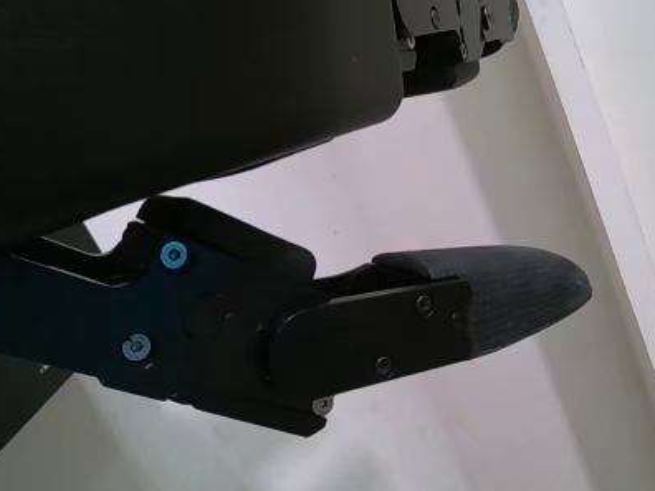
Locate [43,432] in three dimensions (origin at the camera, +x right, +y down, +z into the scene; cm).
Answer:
(-9.4, 6.2, 21.5)

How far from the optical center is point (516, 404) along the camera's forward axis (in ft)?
1.615

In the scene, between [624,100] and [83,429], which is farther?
[624,100]

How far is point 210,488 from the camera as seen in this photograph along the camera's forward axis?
28.0cm

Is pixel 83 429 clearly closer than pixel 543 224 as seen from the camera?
Yes

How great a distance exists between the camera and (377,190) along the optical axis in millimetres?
463

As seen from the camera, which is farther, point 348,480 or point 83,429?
point 348,480

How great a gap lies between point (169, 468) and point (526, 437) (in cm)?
32.8

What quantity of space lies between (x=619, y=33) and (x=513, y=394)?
26.6cm

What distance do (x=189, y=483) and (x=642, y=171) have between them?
0.341m

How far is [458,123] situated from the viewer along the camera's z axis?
43.7 cm

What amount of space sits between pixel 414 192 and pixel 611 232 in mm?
133

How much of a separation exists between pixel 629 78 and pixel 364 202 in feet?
0.629

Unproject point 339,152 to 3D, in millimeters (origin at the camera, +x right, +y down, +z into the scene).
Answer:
(9, -65, 460)

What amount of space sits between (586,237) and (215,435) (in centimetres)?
28.7

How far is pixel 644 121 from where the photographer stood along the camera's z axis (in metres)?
0.413

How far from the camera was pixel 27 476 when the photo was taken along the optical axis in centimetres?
20.6

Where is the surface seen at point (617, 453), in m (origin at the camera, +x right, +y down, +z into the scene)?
(0.223, 0.160, 0.486)

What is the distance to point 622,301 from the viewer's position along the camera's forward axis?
0.433m

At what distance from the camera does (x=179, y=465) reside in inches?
10.50

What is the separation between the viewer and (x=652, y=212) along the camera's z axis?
1.403ft
